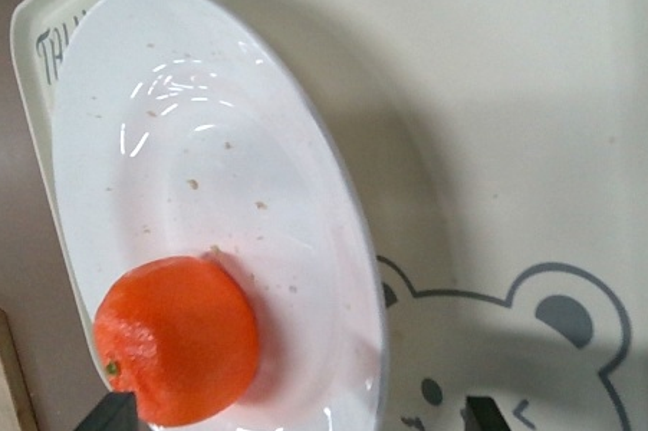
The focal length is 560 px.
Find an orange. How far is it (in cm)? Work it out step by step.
Location: (176, 339)
Opposite edges: (149, 263), (208, 416)
Span in the image = sqrt((208 - 149)^2 + (416 - 263)^2) = 164 px
Actual span ≈ 7.0 cm
Depth = focal length * actual span / span in the image = 560 * 7.0 / 164 = 23.9 cm
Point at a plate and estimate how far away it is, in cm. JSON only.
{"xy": [211, 191], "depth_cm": 25.4}
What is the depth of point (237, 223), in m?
0.247
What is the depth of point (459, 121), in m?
0.171
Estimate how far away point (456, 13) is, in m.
0.164
